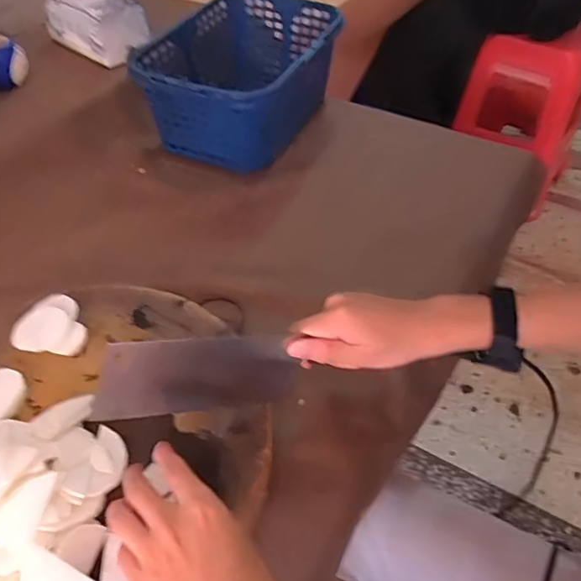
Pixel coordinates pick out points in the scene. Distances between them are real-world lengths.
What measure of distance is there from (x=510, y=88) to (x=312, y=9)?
1.00 metres

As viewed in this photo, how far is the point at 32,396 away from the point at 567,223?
1813mm

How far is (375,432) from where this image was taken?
1.720ft

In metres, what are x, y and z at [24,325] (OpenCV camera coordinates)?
(-0.269, 0.035, 0.527)

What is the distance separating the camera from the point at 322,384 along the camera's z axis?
0.54 m

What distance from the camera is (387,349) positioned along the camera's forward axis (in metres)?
0.46

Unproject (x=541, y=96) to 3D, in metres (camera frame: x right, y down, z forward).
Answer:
(0.760, -0.587, 1.636)

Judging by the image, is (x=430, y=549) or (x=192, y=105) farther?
(x=192, y=105)

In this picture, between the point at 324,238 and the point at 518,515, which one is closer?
the point at 324,238

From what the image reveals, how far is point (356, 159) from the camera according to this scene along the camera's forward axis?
87.3 cm

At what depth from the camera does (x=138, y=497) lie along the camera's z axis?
1.213 feet

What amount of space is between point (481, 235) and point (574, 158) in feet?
4.66

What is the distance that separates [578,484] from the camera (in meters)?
1.21

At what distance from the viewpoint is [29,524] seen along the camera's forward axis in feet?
1.21

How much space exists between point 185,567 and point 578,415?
1.28 meters

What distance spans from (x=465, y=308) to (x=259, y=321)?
0.23 metres

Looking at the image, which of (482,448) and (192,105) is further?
(482,448)

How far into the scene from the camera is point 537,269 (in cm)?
166.6

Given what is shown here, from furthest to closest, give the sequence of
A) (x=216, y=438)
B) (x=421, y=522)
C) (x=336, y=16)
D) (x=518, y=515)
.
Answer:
(x=518, y=515) → (x=336, y=16) → (x=421, y=522) → (x=216, y=438)

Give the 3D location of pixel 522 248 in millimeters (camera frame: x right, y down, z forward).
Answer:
(757, -138, 1745)

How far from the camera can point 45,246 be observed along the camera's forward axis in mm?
659

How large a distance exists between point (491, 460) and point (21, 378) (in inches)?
42.58

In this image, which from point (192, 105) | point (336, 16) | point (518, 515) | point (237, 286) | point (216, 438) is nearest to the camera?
point (216, 438)
